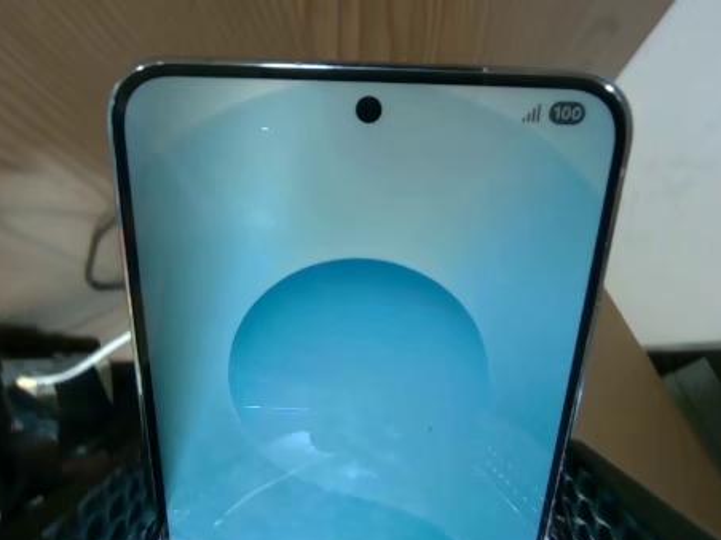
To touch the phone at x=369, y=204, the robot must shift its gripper 0.4 cm to the right, 5.0 cm up and 0.3 cm forward.
